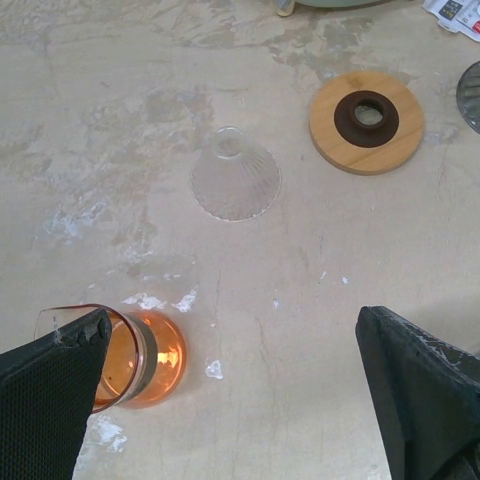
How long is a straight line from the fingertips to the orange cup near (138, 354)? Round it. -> roughly 6 inches
